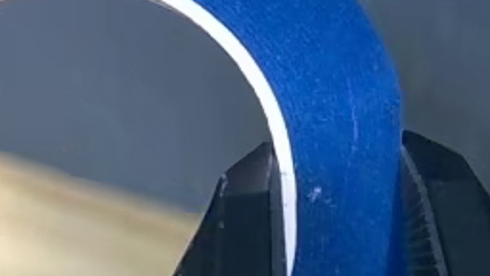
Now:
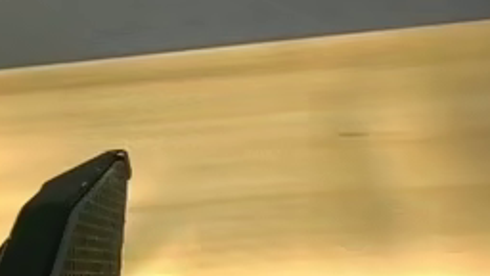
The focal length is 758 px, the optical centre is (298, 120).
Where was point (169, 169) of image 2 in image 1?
out of view
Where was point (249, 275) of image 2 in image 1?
out of view
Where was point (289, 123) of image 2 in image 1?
out of view
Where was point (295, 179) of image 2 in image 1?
out of view
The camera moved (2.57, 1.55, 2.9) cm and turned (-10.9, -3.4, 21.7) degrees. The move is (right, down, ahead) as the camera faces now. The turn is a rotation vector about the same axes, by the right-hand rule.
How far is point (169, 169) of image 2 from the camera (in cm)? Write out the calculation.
Same point in image 1: out of view, so can't triangulate
Estimated depth ≈ 26.8 cm
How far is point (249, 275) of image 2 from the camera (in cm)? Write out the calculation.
Same point in image 1: out of view, so can't triangulate
Estimated depth ≈ 24.7 cm
